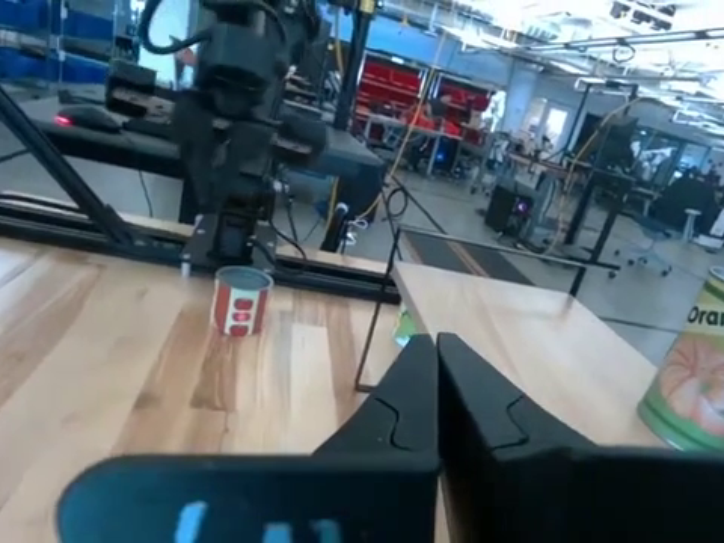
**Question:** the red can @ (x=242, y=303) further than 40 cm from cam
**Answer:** Yes

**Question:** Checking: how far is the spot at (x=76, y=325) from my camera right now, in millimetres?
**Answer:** 504 mm

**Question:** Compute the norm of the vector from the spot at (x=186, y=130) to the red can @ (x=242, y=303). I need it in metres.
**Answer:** 0.20 m

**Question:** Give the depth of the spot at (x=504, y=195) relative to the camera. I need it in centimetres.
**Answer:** 469 cm

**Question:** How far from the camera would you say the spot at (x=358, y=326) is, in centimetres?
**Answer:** 65 cm

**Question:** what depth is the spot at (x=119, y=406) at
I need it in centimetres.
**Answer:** 41 cm

